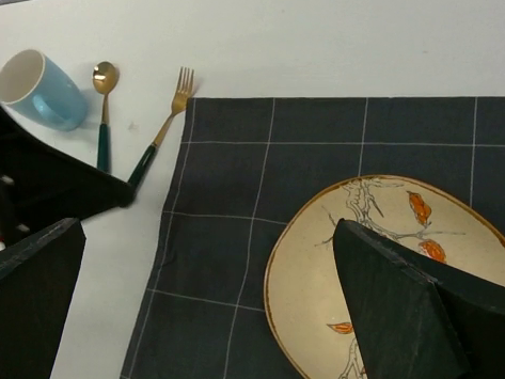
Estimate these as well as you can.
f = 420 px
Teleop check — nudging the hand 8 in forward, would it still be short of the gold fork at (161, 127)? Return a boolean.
true
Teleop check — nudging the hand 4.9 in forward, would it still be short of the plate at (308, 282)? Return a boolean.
false
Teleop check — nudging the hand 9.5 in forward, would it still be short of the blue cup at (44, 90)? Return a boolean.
true
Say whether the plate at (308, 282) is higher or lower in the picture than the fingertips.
lower
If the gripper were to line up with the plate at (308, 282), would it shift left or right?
right
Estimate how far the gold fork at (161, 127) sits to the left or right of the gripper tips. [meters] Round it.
0.06 m left
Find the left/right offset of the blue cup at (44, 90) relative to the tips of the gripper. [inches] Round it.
8 in left
